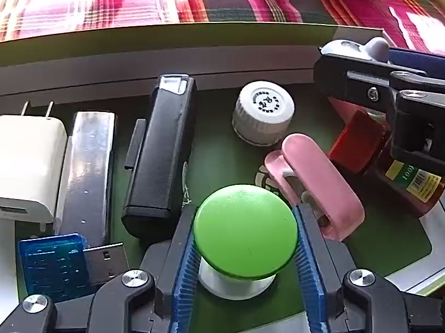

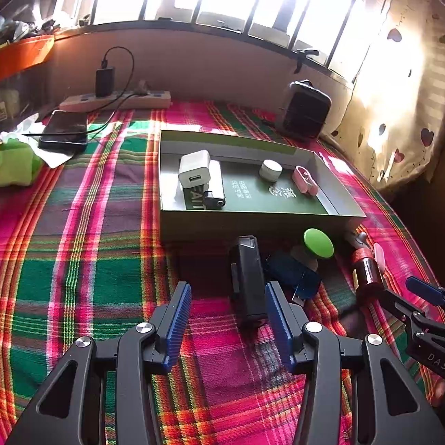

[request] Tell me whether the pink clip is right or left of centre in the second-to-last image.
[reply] right
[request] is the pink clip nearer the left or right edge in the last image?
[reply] right
